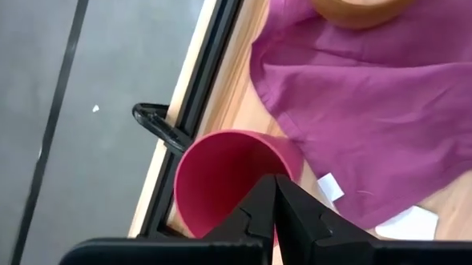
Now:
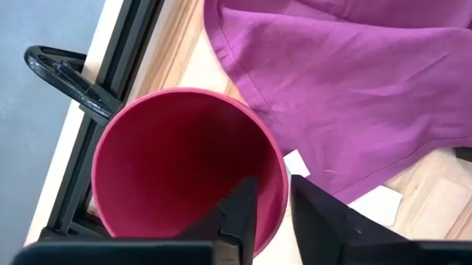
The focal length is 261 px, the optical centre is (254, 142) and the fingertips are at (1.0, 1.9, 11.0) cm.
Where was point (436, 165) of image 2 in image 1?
out of view
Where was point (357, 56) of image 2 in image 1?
[373, 92]
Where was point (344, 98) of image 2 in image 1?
[368, 127]
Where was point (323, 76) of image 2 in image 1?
[347, 110]
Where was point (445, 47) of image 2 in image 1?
[449, 79]
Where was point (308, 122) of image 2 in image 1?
[339, 148]
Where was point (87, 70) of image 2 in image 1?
[169, 117]
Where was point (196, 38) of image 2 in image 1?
[246, 87]
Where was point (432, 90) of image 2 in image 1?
[448, 116]
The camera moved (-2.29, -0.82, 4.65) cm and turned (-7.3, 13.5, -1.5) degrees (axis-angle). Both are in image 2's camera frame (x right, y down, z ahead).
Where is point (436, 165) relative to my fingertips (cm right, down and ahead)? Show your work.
Same point in image 1: out of view, so can't triangulate
Estimated depth ≈ 21.9 cm
Right of the camera ≈ 15.5 cm
Down from the camera ≈ 2.0 cm
From the fingertips = (right, down, depth) - fingertips = (15.5, 2.0, 21.9) - (1.0, 1.9, 11.0) = (14.5, 0.1, 10.9) cm
Between the fingers? no
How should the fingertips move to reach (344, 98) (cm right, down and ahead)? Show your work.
Same point in image 1: (368, 127)
Lens distortion: small
With the camera's turn undone = (368, 127) rotated by (7.3, -13.5, 1.5) degrees = (302, 97)
Parallax in x = 302 - 344 = -42 px
Pixels from centre = 302 - 254 = 48 px
Depth = (focal length * move right - pixels from centre * move ahead) / parallax = (261 * (-2.29) - 48 * 4.65) / (-42) = (-597.69 - 223.2) / (-42) = -820.89 / (-42) = 19.5 cm
Right of the camera = (x - centre x) * depth / focal length = (344 - 254) * 19.5 / 261 = 6.7 cm
Down from the camera = (y - centre y) * depth / focal length = (98 - 142) * 19.5 / 261 = -3.3 cm
From the fingertips = (right, down, depth) - fingertips = (6.7, -3.3, 19.5) - (1.0, 1.9, 11.0) = (5.7, -5.2, 8.5) cm
Between the fingers? no
